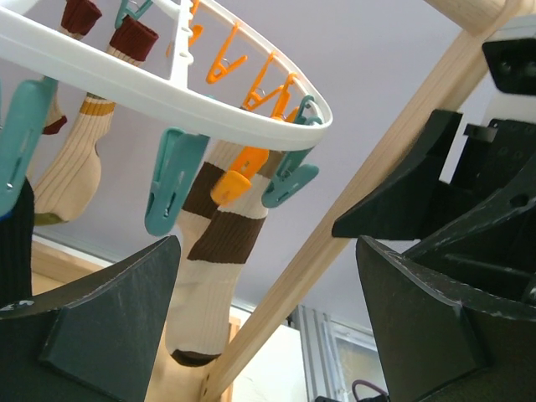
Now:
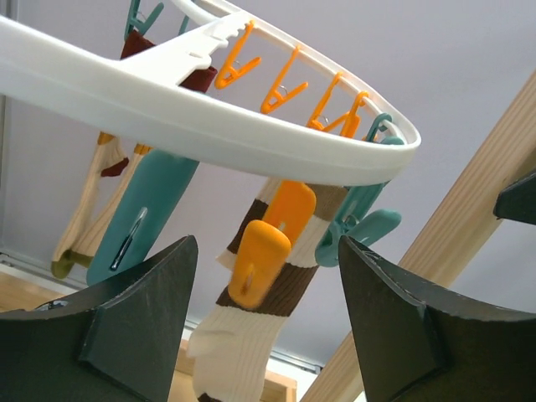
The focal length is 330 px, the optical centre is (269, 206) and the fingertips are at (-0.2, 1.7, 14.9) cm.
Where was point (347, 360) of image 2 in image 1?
[274, 299]
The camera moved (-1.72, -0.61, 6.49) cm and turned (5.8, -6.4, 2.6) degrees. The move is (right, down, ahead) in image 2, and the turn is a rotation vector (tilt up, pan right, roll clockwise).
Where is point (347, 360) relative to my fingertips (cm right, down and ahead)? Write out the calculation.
Match in image 1: (274, 299)
Lens distortion: small
Corrected for the turn = (274, 299) rotated by (-5.8, 6.4, -2.6) degrees = (317, 336)
Disparity in x = 317 - 347 = -30 px
Pixels from centre = 317 - 269 = 48 px
Depth = (focal length · move right - pixels from centre · move ahead) / disparity = (330 · (-1.72) - 48 · 6.49) / (-30) = (-567.6 - 311.52) / (-30) = -879.12 / (-30) = 29.3 cm
Right of the camera = (x - centre x) · depth / focal length = (347 - 269) · 29.3 / 330 = 6.9 cm
Down from the camera = (y - centre y) · depth / focal length = (360 - 206) · 29.3 / 330 = 13.7 cm
Offset = (right, down, depth) - fingertips = (6.9, 13.7, 29.3) - (-0.2, 1.7, 14.9) = (7.1, 12.0, 14.4) cm
Between the fingers? no
